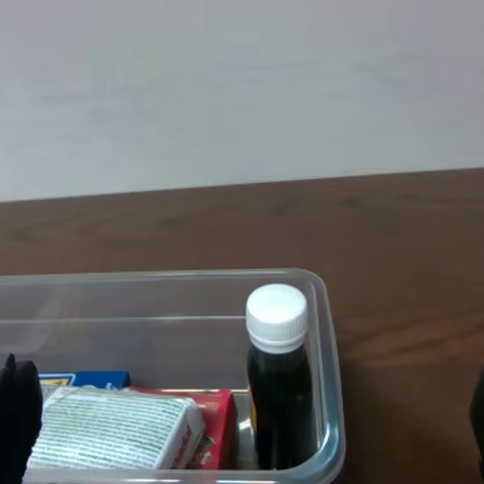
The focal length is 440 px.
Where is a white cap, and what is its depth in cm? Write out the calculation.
Location: (276, 301)
Endpoints: (276, 284), (276, 352)
Apparent span = 352 - 284 = 68 px
Real span ≈ 3.2 cm
Depth = focal length × real span / apparent span = 440 × 3.2 / 68 = 20.7 cm
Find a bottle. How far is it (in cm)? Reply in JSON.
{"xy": [278, 367], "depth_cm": 19.8}
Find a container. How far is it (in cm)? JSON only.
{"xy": [153, 323], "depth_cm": 27.9}
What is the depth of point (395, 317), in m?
0.354
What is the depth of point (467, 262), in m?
0.411
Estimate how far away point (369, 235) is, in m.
0.466
